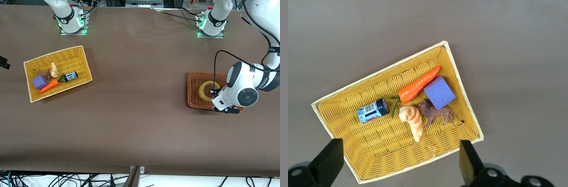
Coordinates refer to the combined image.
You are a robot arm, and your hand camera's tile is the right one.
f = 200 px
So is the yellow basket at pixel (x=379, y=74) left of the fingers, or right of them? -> Left
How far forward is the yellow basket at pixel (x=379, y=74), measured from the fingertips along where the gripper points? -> 34.5 cm
